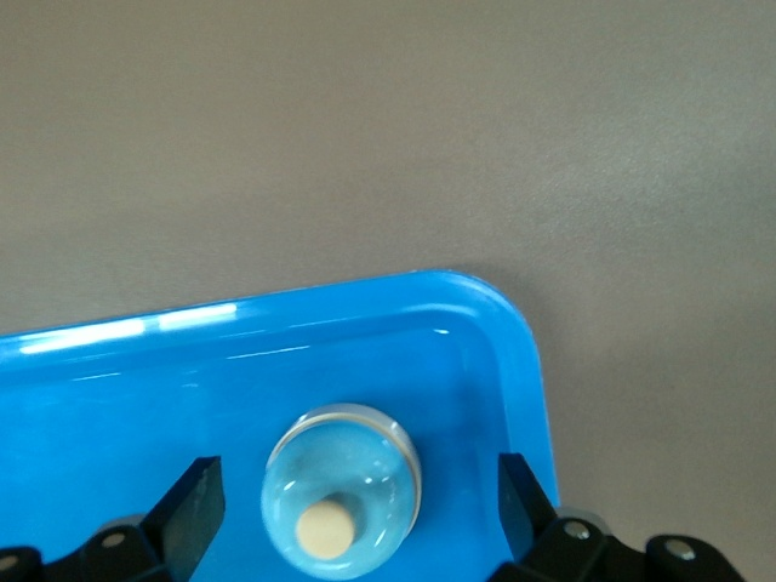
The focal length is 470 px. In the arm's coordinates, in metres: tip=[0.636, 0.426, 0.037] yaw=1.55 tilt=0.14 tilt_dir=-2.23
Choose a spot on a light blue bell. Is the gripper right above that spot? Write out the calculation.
Light blue bell: pixel (342, 507)
Spot straight below the gripper: (362, 457)
Gap right in the picture ≈ -0.005 m
Gap up in the picture ≈ -0.014 m
Picture right, in the arm's axes = (cos(yaw), sin(yaw)) = (cos(1.55), sin(1.55)) = (0.021, 1.000)
Picture up, in the arm's axes = (-sin(yaw), cos(yaw)) = (-1.000, 0.021)
Move = gap right · picture right + gap up · picture up = -0.005 · (0.021, 1.000) + (-0.014) · (-1.000, 0.021) = (0.014, -0.005) m
Target = tip + move = (0.636, 0.426) + (0.014, -0.005) = (0.650, 0.421) m
Distance to move = √(0.014² + (-0.005)²) = 0.015 m
Lined up (within 0.02 m)? 0.015 < 0.02, so yes
